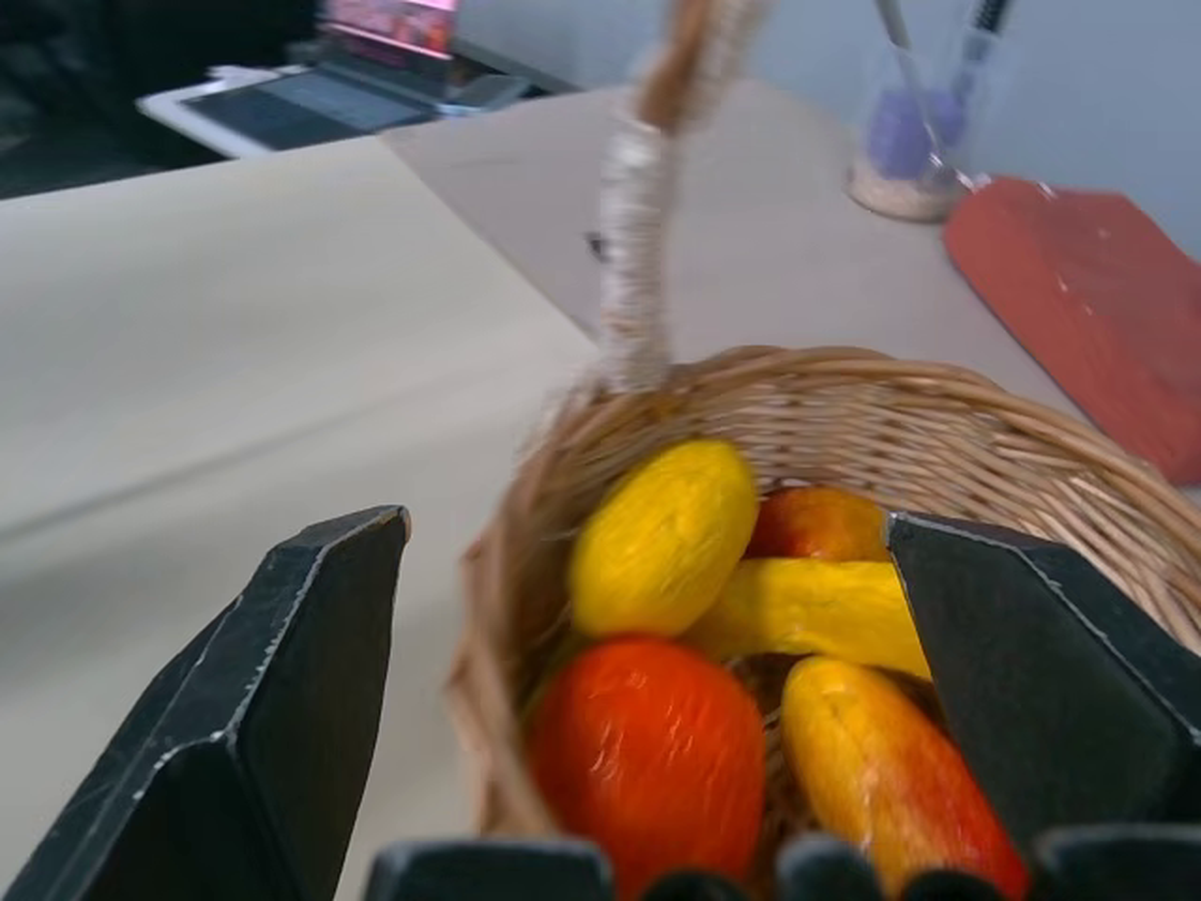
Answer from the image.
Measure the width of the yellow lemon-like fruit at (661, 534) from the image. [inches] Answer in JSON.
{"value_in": 1.7}

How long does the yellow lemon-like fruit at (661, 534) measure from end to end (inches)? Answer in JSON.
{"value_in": 2.8}

